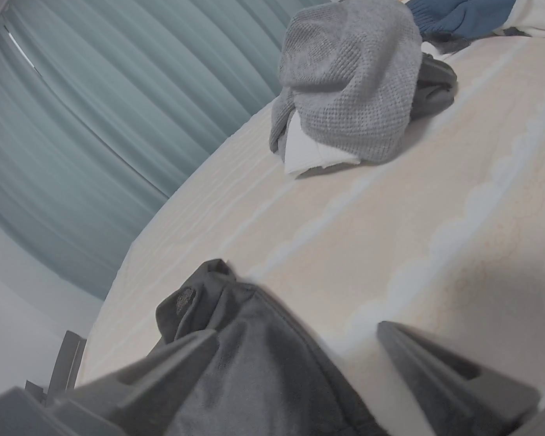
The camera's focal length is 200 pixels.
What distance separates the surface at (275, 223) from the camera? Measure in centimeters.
Roughly 17.9 centimeters from the viewpoint.
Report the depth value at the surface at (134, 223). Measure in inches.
56.1 inches from the camera.
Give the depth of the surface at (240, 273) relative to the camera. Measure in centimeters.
The camera is 16.6 centimeters from the surface at (240, 273).
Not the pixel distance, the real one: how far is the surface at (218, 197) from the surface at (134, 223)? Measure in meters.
approx 1.454 meters
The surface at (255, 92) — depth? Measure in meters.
The depth is 1.146 meters.
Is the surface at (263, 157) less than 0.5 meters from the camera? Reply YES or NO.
YES.
